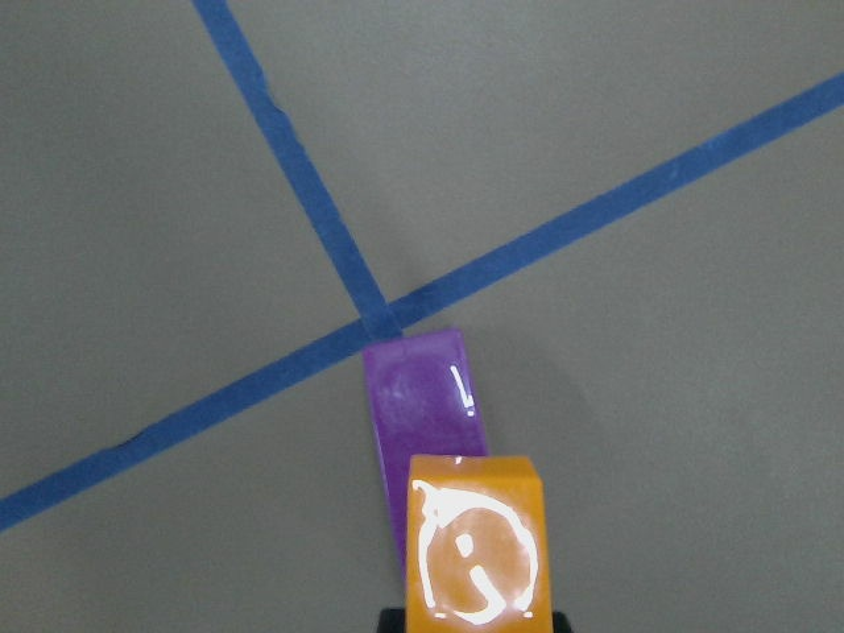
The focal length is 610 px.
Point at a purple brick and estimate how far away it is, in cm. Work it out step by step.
Pixel: (420, 400)
Endpoints: (378, 458), (484, 437)
Apparent size = √((484 - 378)² + (458 - 437)²) = 108 px
Real size ≈ 3.2 cm
Depth = focal length × real size / apparent size = 610 × 3.2 / 108 = 18.1 cm
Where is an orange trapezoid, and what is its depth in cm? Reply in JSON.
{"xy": [475, 546], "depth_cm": 13.3}
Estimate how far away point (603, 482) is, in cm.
20.5
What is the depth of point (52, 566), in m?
0.209
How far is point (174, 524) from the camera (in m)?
0.208
